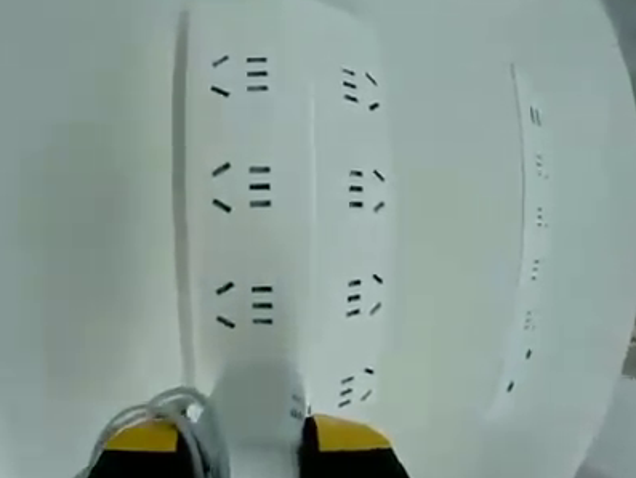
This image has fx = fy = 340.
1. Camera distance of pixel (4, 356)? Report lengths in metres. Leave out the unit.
0.106
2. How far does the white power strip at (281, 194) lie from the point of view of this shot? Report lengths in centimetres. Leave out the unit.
12.9
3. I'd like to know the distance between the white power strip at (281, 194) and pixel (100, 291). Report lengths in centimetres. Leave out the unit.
9.1
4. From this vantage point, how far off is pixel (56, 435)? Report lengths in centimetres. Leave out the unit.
11.7
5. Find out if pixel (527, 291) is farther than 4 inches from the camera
Yes.
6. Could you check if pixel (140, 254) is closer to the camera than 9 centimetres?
No.
